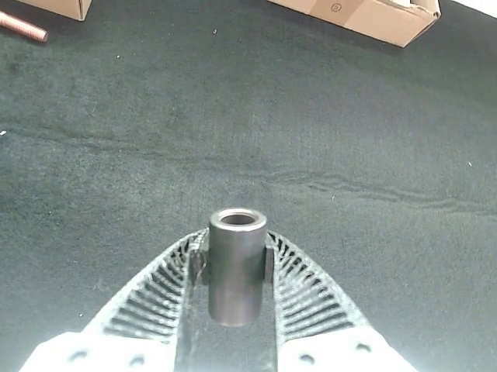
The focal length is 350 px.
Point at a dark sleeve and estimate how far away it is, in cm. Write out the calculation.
Pixel: (237, 270)
Edges: (206, 265), (265, 269)
Apparent span = √((265 − 206)² + (269 − 265)²) = 59 px
Actual span ≈ 2.1 cm
Depth = focal length × actual span ÷ apparent span = 350 × 2.1 ÷ 59 = 12.5 cm
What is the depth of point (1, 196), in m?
0.22
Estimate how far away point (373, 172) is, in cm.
32.9
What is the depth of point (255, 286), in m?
0.12
